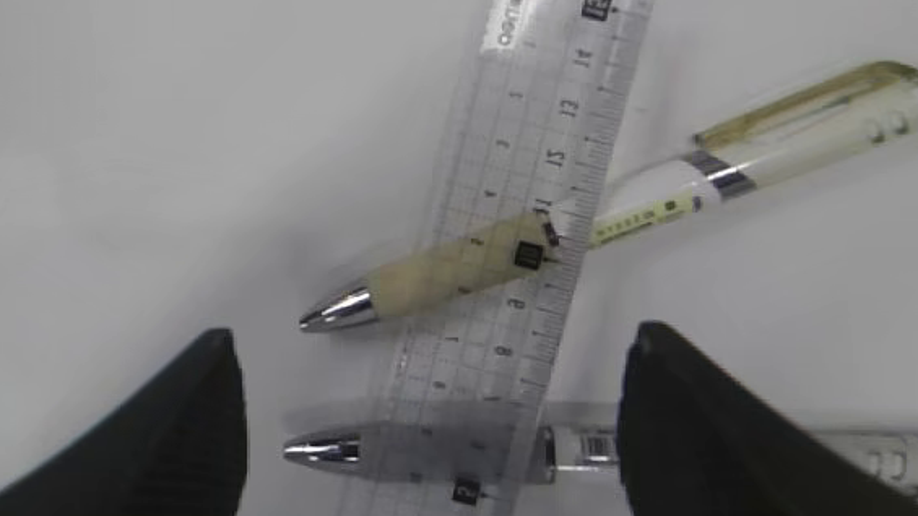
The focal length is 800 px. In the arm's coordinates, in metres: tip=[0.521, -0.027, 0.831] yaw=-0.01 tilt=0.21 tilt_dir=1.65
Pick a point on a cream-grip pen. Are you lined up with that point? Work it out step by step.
Cream-grip pen: pixel (878, 103)
Where the gripper would land: (427, 270)
Error right in the picture ≈ 0.088 m
Error up in the picture ≈ 0.032 m
Picture right, in the arm's axes = (cos(yaw), sin(yaw)) = (cos(-0.01), sin(-0.01)) = (1.000, -0.010)
Picture up, in the arm's axes = (-sin(yaw), cos(yaw)) = (0.010, 1.000)
Move = error right · picture right + error up · picture up = 0.088 · (1.000, -0.010) + 0.032 · (0.010, 1.000) = (0.088, 0.031) m
Goal = tip + move = (0.521, -0.027) + (0.088, 0.031) = (0.609, 0.004) m
Distance to move = √(0.088² + 0.031²) = 0.093 m
Lined up (within 0.02 m)? 0.093 ≥ 0.02, so no
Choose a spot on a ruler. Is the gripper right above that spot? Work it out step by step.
Ruler: pixel (538, 106)
Where the gripper would land: (427, 270)
Error right in the picture ≈ 0.021 m
Error up in the picture ≈ 0.032 m
Picture right, in the arm's axes = (cos(yaw), sin(yaw)) = (cos(-0.01), sin(-0.01)) = (1.000, -0.010)
Picture up, in the arm's axes = (-sin(yaw), cos(yaw)) = (0.010, 1.000)
Move = error right · picture right + error up · picture up = 0.021 · (1.000, -0.010) + 0.032 · (0.010, 1.000) = (0.021, 0.032) m
Goal = tip + move = (0.521, -0.027) + (0.021, 0.032) = (0.542, 0.005) m
Distance to move = √(0.021² + 0.032²) = 0.038 m
Lined up (within 0.02 m)? 0.038 ≥ 0.02, so no
